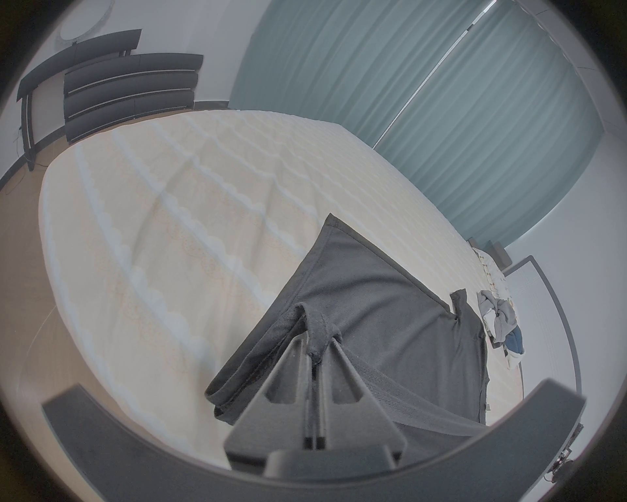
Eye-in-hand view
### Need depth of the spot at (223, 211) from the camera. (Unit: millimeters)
That's 186 millimeters.

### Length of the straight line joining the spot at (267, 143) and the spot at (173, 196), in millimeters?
Somewhere around 270 millimeters.

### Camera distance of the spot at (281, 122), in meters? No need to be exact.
0.49 meters or so.

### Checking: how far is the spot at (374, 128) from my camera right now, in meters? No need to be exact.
Its depth is about 1.17 meters.

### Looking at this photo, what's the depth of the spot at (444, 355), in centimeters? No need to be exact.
Depth: 22 centimeters.

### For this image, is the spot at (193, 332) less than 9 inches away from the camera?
Yes.

